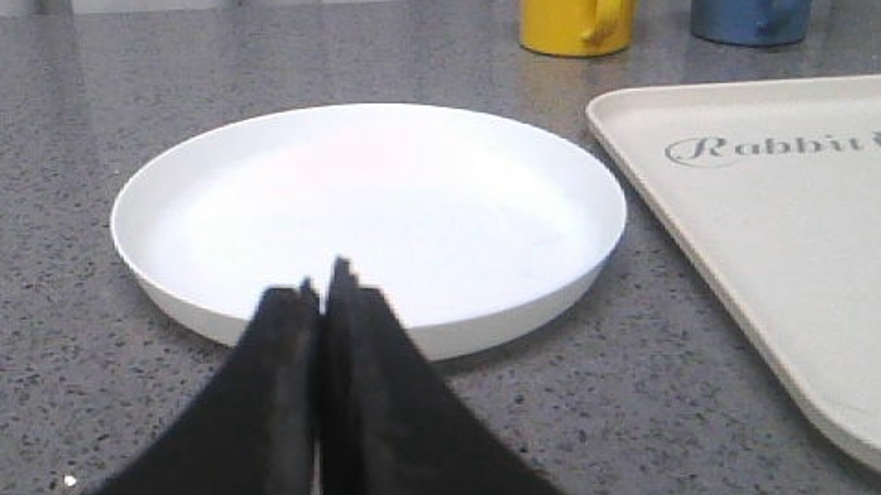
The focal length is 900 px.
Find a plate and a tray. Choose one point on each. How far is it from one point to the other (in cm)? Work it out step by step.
Plate: pixel (479, 218), depth ≈ 35.3 cm
Tray: pixel (778, 181), depth ≈ 36.4 cm
Difference across the image ≈ 12.1 cm
Depth difference = 36.4 - 35.3 = 1.1 cm
Total distance = √(difference across the image² + depth difference²) = √(12.1² + 1.1²) = 12.1 cm
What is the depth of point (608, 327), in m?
0.282
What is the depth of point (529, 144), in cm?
38.4
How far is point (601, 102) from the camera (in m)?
0.437
